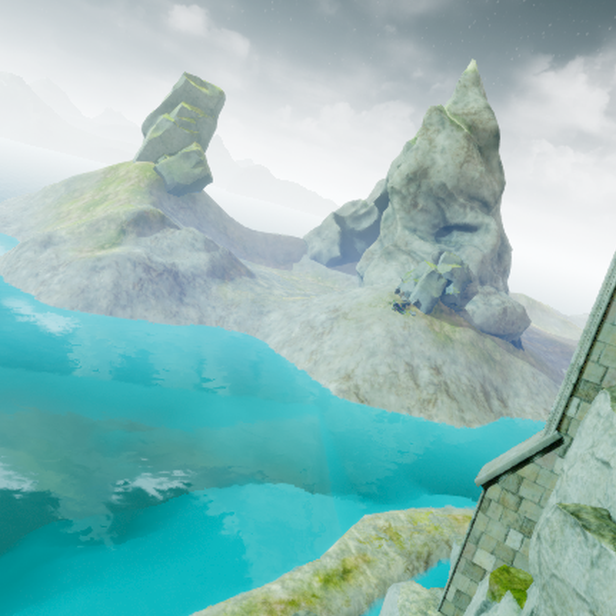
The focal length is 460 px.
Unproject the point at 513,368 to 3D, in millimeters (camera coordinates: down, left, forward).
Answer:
(5974, -20475, 43849)

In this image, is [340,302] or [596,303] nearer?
[596,303]

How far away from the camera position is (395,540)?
2029 cm

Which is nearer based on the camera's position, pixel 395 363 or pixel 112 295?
pixel 395 363

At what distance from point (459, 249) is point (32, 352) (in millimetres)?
40560

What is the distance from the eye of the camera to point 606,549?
9.78 feet

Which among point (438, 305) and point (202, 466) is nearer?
point (202, 466)

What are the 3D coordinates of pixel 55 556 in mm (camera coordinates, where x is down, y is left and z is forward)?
(10589, 10677, 20119)

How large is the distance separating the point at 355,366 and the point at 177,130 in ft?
157

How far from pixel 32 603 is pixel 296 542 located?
33.0 ft

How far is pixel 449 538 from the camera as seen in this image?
2129 centimetres

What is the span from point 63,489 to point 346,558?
18537 millimetres

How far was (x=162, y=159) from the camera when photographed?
218 ft

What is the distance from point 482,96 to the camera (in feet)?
171

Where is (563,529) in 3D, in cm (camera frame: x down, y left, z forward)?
(175, -202, 343)

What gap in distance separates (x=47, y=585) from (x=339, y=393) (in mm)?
21784

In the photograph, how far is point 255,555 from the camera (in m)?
19.5

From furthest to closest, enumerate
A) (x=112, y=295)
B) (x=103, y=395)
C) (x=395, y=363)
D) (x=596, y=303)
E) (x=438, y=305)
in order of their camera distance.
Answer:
(x=438, y=305), (x=112, y=295), (x=395, y=363), (x=103, y=395), (x=596, y=303)

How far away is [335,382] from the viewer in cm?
3664

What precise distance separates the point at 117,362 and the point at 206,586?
2292 centimetres

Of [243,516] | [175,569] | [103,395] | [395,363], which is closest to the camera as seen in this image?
[175,569]

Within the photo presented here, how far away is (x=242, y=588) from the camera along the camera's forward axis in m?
17.2

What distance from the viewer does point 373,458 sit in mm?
31677
